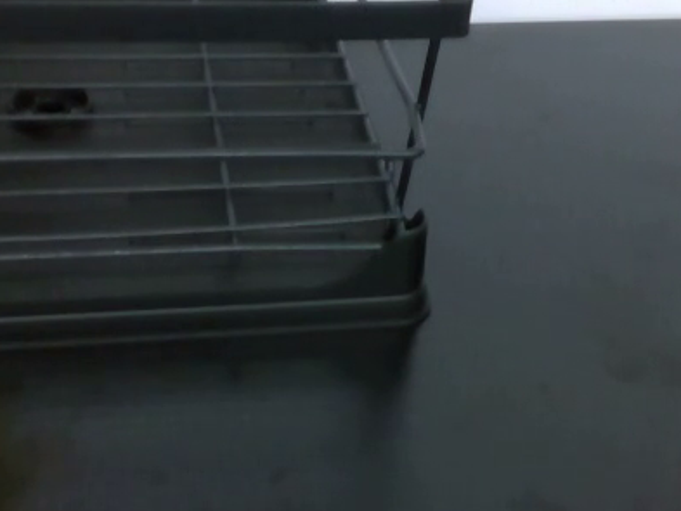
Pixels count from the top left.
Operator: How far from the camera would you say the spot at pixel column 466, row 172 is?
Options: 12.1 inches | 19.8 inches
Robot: 19.8 inches
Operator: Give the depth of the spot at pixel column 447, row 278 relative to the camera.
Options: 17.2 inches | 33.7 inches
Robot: 17.2 inches
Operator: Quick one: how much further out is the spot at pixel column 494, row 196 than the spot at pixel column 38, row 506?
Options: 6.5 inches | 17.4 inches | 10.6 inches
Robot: 6.5 inches
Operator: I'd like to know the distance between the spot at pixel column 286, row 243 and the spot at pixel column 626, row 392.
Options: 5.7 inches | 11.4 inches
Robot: 5.7 inches
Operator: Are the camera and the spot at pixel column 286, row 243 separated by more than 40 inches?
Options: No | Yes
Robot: No
